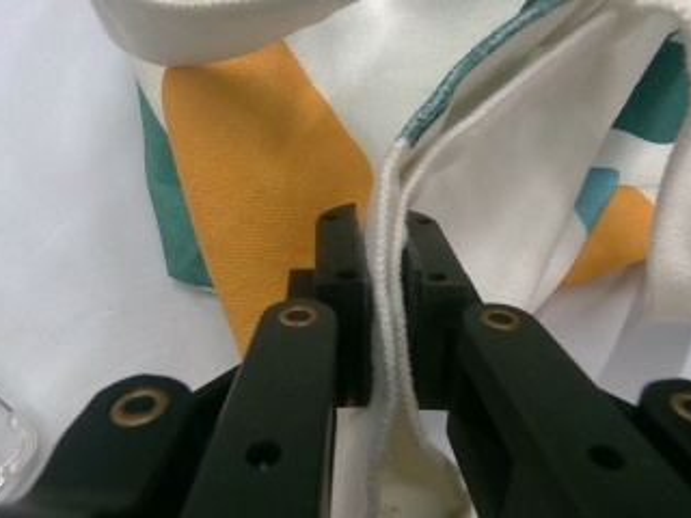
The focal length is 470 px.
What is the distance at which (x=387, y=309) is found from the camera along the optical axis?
90 millimetres

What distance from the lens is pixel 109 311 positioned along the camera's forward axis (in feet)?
0.512

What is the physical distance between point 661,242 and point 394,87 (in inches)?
4.17

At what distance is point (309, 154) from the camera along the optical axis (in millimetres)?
151

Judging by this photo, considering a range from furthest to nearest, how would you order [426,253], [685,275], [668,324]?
[668,324]
[685,275]
[426,253]

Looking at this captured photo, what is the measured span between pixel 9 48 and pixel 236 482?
213 millimetres

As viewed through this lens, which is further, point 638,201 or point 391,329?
point 638,201

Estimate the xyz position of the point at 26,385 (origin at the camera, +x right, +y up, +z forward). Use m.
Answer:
(-0.102, -0.040, 0.147)

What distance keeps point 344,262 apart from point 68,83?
158 millimetres

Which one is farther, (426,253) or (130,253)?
(130,253)

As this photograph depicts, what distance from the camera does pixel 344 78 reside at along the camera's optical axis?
17.9cm

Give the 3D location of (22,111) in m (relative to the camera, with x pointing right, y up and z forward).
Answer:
(-0.124, 0.057, 0.176)

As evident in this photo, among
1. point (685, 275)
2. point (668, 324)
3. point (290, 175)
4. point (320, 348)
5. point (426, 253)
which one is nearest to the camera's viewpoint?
point (320, 348)

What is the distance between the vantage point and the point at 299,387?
0.062m

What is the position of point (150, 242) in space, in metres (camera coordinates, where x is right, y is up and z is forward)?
(-0.069, 0.006, 0.164)

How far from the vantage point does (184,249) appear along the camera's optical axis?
153 millimetres

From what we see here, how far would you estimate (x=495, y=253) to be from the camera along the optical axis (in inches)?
5.35

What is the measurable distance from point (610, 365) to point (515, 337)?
0.115 meters

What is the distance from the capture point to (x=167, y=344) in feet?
0.505

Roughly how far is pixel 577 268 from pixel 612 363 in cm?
3.7

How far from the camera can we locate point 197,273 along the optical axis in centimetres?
15.3

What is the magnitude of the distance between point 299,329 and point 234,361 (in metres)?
0.087

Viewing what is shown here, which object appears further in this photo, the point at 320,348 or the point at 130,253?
the point at 130,253
